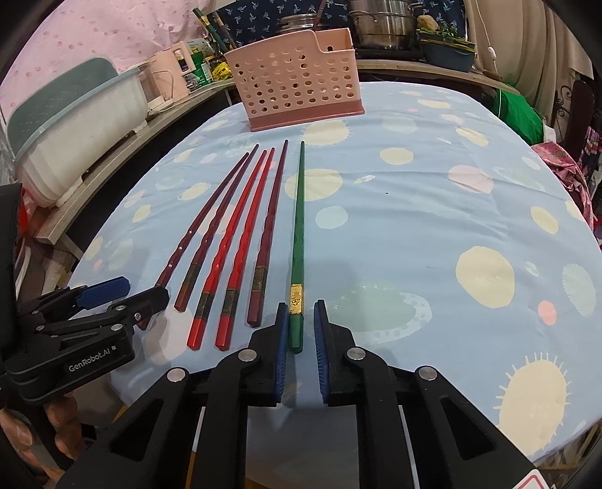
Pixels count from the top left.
the surface at (494, 295) compared to the green chopstick at (298, 233), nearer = The surface at (494, 295).
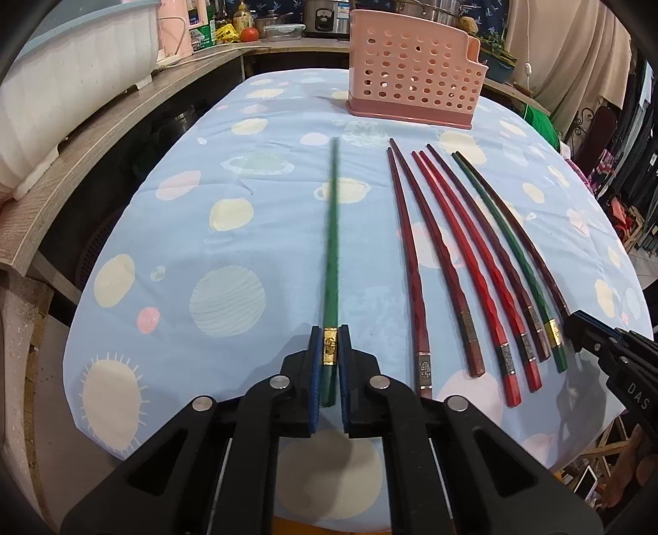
the surface at (223, 177) compared to the surface at (185, 118), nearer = The surface at (223, 177).
